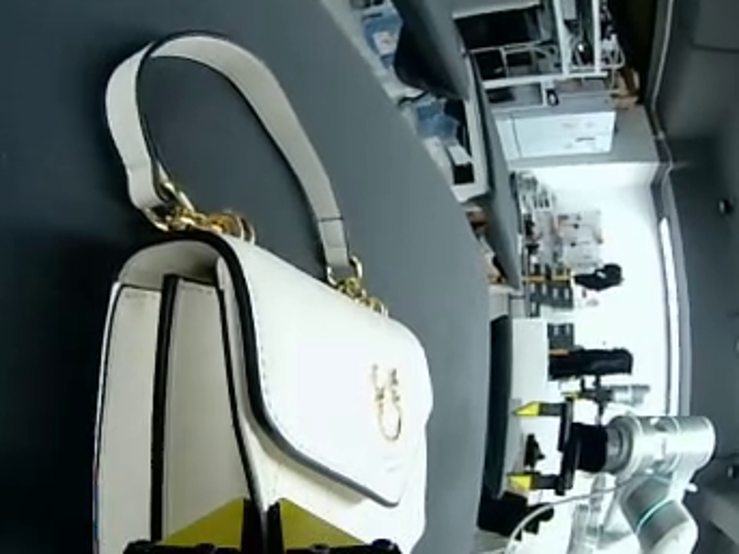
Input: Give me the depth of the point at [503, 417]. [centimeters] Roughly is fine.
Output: ~167 cm
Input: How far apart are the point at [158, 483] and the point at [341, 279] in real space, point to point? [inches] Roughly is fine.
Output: ~8 in
